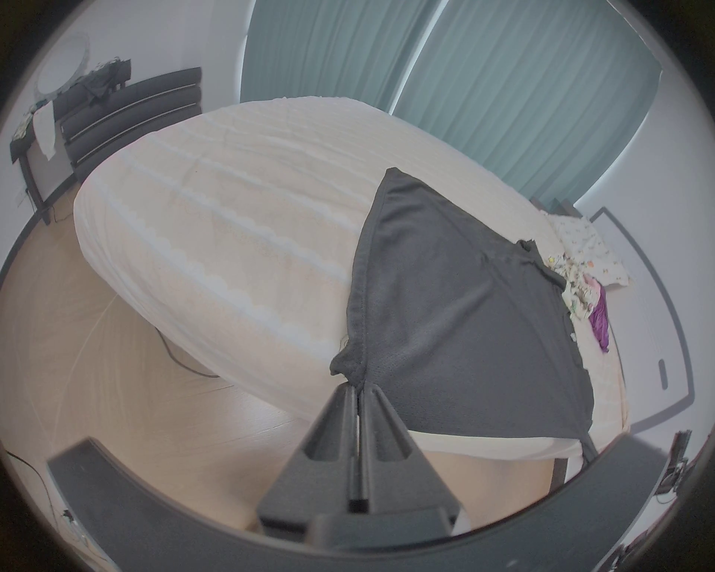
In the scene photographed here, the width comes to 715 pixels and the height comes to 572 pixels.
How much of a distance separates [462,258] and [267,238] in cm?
26.6

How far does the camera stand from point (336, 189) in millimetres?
279

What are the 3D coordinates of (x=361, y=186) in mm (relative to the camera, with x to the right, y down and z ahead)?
(8, -169, 307)

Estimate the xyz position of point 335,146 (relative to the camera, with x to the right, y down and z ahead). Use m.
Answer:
(-0.049, -0.317, 0.379)

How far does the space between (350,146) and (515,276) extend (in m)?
0.454

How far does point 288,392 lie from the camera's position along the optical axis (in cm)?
16.4

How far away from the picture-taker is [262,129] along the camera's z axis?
34.6cm

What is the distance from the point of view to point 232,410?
0.401 metres

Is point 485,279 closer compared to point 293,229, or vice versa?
point 293,229

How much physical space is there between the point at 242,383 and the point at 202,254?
0.167 meters

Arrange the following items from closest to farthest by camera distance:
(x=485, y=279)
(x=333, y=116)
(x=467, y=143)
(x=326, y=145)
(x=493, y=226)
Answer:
(x=485, y=279) → (x=326, y=145) → (x=493, y=226) → (x=333, y=116) → (x=467, y=143)

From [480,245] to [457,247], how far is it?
0.197 feet

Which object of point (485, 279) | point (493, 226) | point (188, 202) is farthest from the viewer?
point (493, 226)

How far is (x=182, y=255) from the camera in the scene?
151 mm

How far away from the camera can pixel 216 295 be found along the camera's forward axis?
150 mm

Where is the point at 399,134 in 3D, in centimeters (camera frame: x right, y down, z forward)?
(17.4, -61.6, 65.4)

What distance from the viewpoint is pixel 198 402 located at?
37.5 cm

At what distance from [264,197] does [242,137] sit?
0.243 m

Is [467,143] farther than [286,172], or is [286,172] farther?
[467,143]

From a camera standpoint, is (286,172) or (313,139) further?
(313,139)

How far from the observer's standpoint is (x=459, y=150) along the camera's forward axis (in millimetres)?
1240

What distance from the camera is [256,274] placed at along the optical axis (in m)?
0.168

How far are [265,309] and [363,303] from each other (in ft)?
0.284
